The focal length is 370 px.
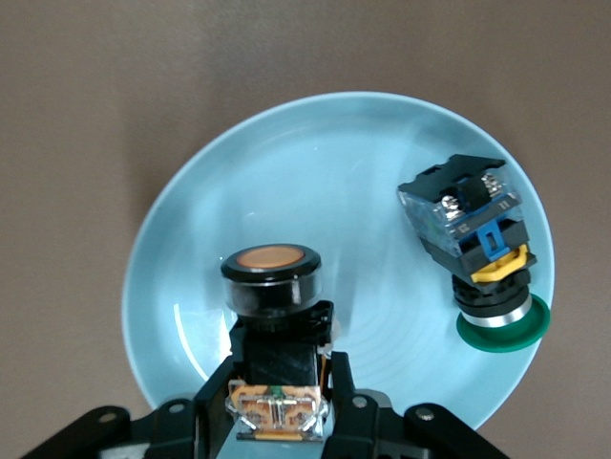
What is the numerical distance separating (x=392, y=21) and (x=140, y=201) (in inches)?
4.81

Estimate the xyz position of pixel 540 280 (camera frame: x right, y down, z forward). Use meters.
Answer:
(0.102, 0.021, 0.162)

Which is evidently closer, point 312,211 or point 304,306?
point 304,306

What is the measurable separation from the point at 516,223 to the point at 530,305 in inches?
1.55

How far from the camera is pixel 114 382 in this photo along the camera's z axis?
173 mm

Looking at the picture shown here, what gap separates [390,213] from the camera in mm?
162

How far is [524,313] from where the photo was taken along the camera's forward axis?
0.148 metres

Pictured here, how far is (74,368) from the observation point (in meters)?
0.168

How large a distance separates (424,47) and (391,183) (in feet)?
0.179

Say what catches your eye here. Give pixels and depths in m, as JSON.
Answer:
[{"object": "orange switch", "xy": [275, 330], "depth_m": 0.134}, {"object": "green switch", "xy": [477, 251], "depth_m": 0.134}]

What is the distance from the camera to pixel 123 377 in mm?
173

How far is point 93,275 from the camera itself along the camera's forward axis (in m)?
0.157

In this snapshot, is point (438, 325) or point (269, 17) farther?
point (438, 325)

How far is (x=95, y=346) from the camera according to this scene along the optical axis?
16.6 centimetres

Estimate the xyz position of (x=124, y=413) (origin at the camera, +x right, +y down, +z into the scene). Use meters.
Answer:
(-0.055, 0.054, 0.110)

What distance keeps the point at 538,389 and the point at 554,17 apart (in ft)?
0.612

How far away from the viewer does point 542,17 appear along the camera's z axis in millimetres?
147

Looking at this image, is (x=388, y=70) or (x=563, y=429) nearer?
(x=388, y=70)
